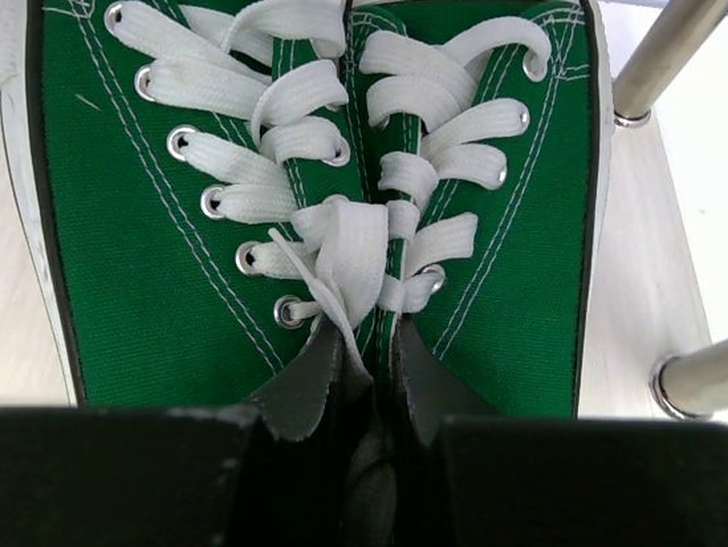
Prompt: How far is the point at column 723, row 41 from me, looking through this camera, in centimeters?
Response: 41.8 cm.

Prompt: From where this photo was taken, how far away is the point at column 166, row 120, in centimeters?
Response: 12.2 cm.

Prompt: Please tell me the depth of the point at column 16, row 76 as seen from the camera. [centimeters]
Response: 12.0 cm.

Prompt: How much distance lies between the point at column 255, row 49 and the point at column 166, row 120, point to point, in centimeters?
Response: 2.8 cm.

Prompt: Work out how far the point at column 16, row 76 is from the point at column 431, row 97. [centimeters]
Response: 9.7 cm.

